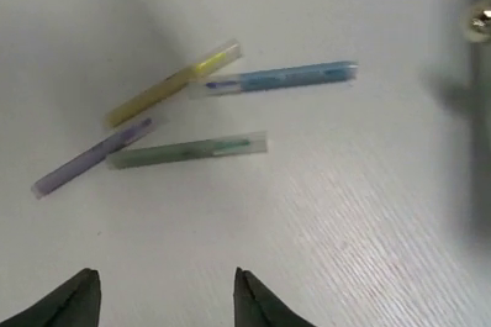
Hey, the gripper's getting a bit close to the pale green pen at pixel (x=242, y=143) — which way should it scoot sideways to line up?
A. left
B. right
B.
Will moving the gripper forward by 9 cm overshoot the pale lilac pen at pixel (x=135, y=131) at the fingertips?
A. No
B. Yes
A.
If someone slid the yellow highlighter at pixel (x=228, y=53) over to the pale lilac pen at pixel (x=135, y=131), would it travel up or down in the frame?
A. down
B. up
A.
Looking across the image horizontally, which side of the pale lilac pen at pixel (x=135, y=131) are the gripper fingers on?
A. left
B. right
B.
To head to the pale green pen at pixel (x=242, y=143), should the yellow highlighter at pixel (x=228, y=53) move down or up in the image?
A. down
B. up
A.
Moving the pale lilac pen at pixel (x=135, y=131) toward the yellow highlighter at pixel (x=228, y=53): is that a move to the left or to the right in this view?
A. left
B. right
B.
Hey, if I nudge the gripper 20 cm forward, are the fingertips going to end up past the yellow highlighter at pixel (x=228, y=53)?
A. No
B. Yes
A.
